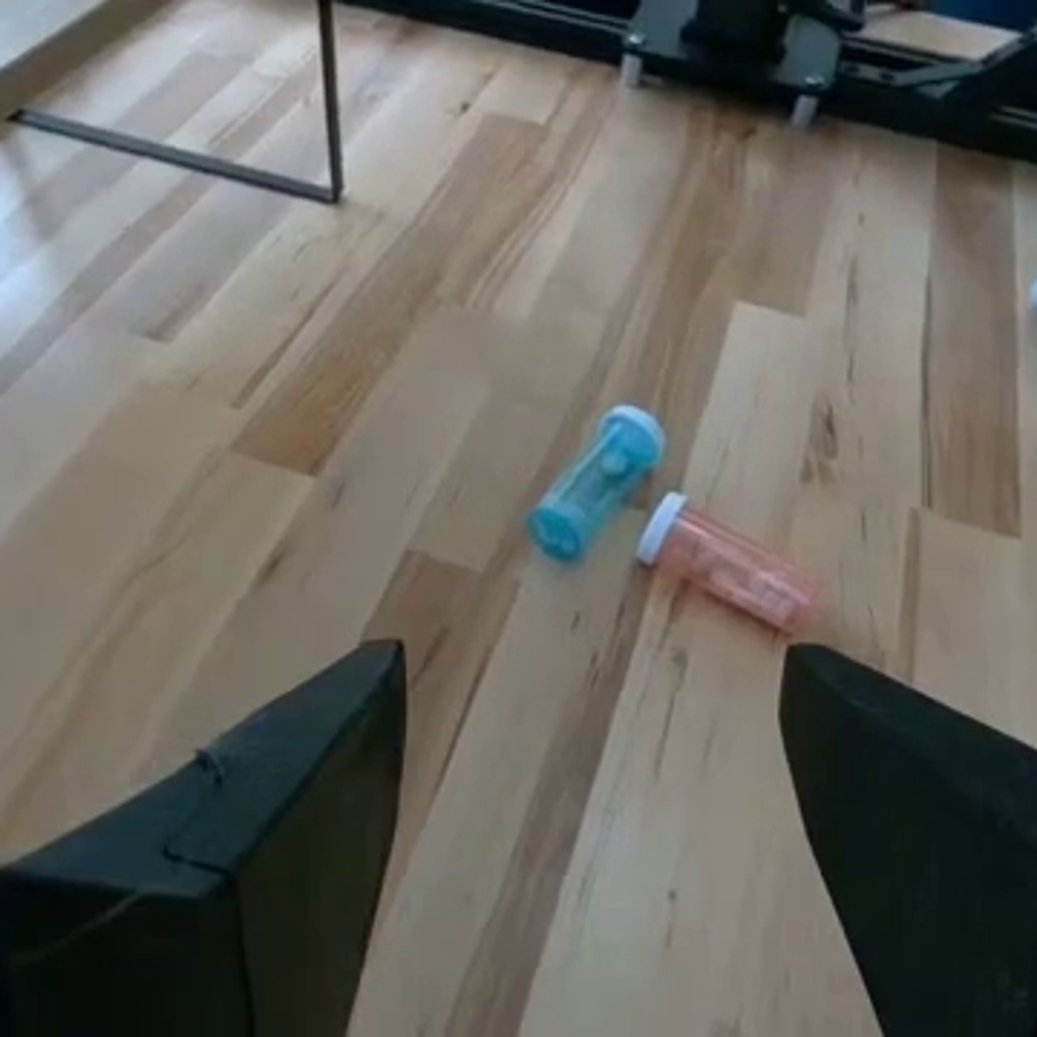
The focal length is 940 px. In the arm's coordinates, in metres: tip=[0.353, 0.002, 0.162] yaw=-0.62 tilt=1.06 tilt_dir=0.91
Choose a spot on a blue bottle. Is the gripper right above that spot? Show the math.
Blue bottle: pixel (597, 482)
Spot straight below the gripper: (515, 1033)
Gap right in the image ~ 0.027 m
Gap up in the image ~ 0.181 m
Image right, in the arm's axes = (cos(yaw), sin(yaw)) = (cos(-0.62), sin(-0.62)) = (0.814, -0.581)
Image up, in the arm's axes = (-sin(yaw), cos(yaw)) = (0.581, 0.814)
Move = gap right * image right + gap up * image up = 0.027 * (0.814, -0.581) + 0.181 * (0.581, 0.814) = (0.127, 0.132) m
Target = tip + move = (0.353, 0.002) + (0.127, 0.132) = (0.480, 0.134) m
Length of the move = sqrt(0.127**2 + 0.132**2) = 0.183 m
Lined up (within 0.02 m)? 0.183 >= 0.02, so no
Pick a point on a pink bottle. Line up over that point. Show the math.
Pink bottle: pixel (733, 566)
Spot straight below the gripper: (515, 1033)
Gap right in the image ~ 0.073 m
Gap up in the image ~ 0.146 m
Image right, in the arm's axes = (cos(yaw), sin(yaw)) = (cos(-0.62), sin(-0.62)) = (0.814, -0.581)
Image up, in the arm's axes = (-sin(yaw), cos(yaw)) = (0.581, 0.814)
Move = gap right * image right + gap up * image up = 0.073 * (0.814, -0.581) + 0.146 * (0.581, 0.814) = (0.144, 0.076) m
Target = tip + move = (0.353, 0.002) + (0.144, 0.076) = (0.497, 0.078) m
Length of the move = sqrt(0.144**2 + 0.076**2) = 0.163 m
Lined up before moving (within 0.02 m)? 0.163 >= 0.02, so no
